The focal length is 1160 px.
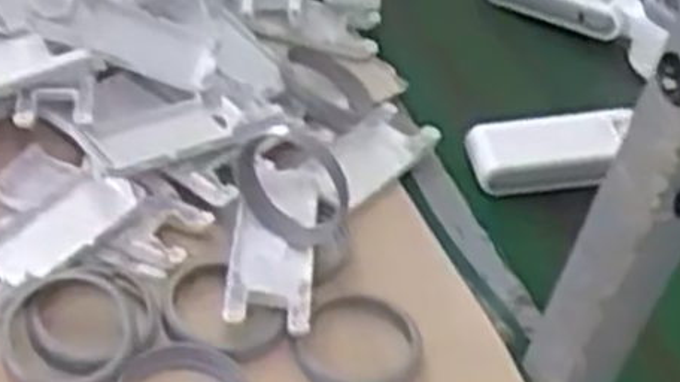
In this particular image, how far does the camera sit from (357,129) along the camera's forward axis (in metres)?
0.66

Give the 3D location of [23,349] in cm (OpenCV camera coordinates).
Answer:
(-13.7, 6.9, 49.2)

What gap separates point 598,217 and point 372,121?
19.7cm

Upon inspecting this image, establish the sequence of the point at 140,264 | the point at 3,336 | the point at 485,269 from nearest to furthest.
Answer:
1. the point at 3,336
2. the point at 140,264
3. the point at 485,269

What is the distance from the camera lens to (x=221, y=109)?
0.62m

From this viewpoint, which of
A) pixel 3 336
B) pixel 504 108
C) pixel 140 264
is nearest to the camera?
pixel 3 336

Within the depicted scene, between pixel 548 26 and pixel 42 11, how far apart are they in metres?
0.38

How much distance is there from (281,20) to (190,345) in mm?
280

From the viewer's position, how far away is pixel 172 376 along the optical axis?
1.655 feet

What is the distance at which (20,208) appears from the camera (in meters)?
0.57

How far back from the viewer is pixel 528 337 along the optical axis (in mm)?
564

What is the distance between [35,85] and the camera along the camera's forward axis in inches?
23.26

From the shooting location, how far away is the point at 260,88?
644mm

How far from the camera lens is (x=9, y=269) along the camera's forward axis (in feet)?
1.76

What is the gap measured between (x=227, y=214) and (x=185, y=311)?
0.217 feet

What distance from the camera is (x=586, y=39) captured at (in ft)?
2.71

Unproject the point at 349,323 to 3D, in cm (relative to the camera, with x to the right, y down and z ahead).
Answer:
(0.5, 6.2, 54.7)

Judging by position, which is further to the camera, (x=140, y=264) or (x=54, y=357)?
(x=140, y=264)

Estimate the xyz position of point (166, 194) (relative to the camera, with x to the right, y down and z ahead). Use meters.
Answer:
(-0.088, 0.002, 0.582)

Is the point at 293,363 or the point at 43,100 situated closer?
the point at 293,363

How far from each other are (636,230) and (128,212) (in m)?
0.24

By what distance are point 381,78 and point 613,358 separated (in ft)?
0.85

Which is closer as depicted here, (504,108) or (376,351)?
(376,351)
